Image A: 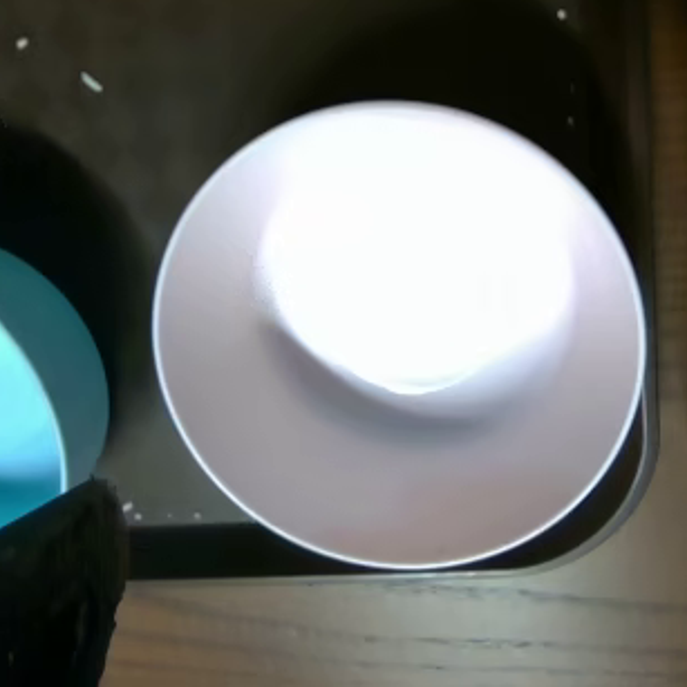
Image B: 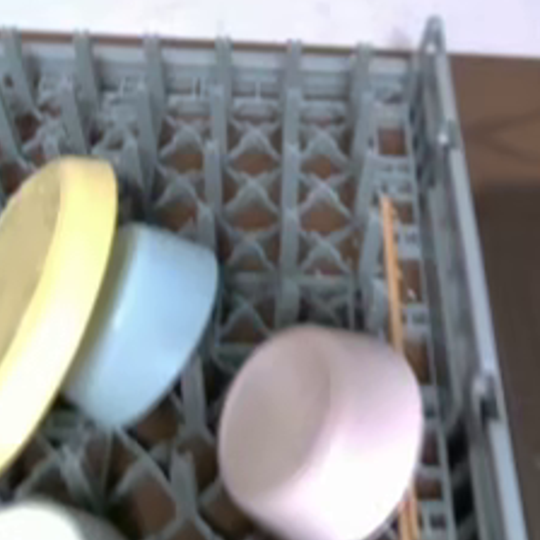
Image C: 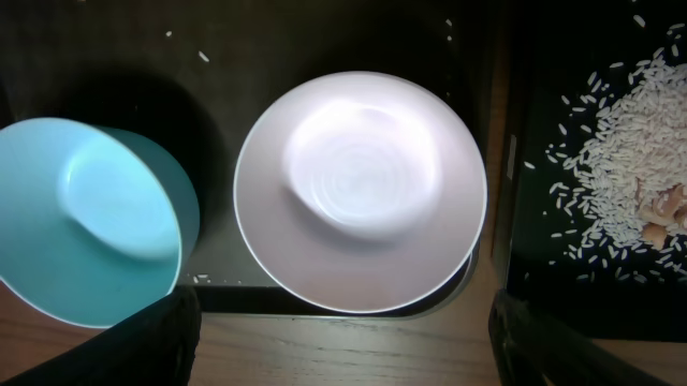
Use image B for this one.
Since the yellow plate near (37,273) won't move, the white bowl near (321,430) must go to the left in the image to meet it.
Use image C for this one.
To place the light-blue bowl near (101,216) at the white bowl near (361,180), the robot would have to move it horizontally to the right in the image.
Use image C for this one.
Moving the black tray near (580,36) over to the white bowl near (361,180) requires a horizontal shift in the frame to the left.
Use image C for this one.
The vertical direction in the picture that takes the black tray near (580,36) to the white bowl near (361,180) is down.
